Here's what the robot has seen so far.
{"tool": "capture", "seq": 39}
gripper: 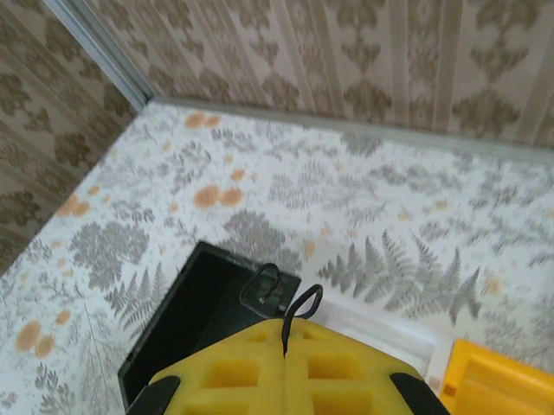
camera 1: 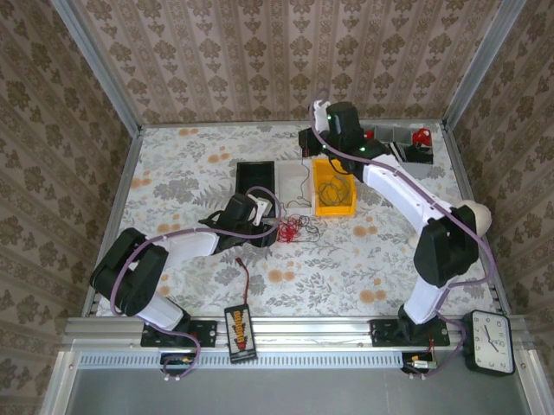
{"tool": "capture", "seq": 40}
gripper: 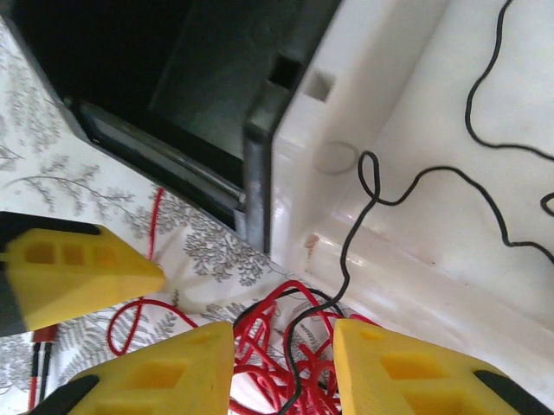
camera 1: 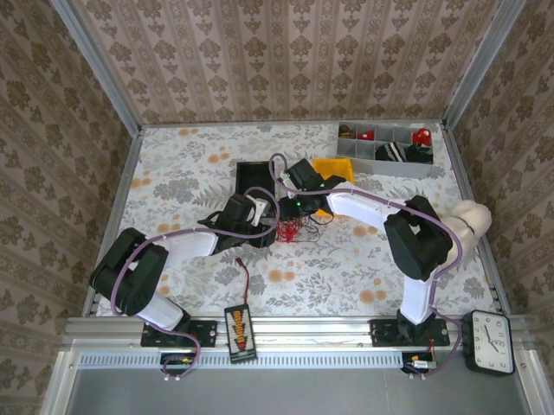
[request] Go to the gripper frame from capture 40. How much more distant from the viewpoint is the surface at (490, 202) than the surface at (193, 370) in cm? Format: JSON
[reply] {"value_cm": 6.4}
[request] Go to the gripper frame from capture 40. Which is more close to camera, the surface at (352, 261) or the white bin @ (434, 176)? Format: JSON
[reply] {"value": "surface at (352, 261)"}
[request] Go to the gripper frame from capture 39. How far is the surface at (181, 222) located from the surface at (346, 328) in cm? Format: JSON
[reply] {"value_cm": 26.9}
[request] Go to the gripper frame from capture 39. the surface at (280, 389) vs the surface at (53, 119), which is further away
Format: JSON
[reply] {"value": "surface at (53, 119)"}
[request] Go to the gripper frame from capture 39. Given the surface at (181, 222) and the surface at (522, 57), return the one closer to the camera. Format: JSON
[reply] {"value": "surface at (522, 57)"}
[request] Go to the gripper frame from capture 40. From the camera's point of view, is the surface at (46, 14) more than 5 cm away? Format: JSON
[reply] {"value": true}
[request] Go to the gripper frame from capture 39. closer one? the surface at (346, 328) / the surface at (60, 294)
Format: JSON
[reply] {"value": "surface at (346, 328)"}
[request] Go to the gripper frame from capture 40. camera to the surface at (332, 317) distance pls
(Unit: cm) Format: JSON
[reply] {"value_cm": 15.4}
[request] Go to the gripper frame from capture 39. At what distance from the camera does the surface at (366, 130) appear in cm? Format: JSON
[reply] {"value_cm": 46.4}
